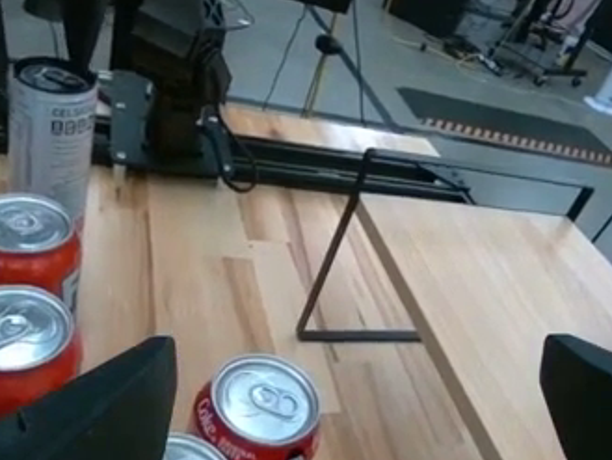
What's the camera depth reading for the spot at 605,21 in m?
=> 4.49 meters
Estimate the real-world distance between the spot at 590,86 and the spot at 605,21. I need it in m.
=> 0.47 meters
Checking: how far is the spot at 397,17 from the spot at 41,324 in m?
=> 4.70 meters
